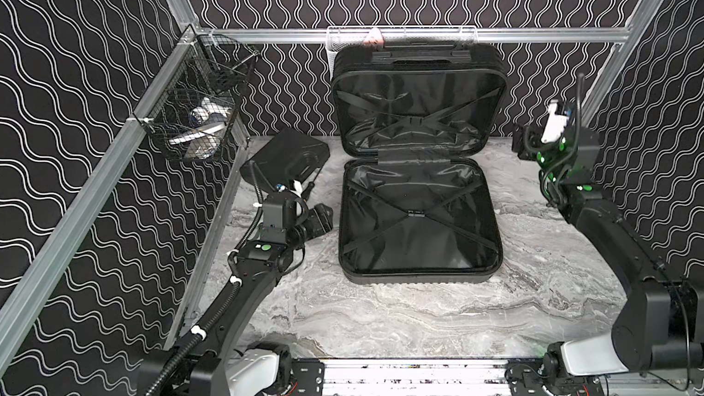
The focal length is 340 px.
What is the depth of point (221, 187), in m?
1.130
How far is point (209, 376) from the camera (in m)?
0.428
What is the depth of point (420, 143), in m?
1.056
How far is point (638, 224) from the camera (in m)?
0.924
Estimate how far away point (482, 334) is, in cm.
82.2
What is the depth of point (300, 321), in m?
0.842
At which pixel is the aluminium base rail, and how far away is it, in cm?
(460, 381), 76.9 cm
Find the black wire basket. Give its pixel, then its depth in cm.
(190, 113), 85.5 cm
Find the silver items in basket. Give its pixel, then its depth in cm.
(203, 137), 74.9 cm
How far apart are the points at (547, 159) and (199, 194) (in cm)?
92.9
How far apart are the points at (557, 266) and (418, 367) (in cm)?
45.9
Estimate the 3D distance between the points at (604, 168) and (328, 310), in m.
0.928
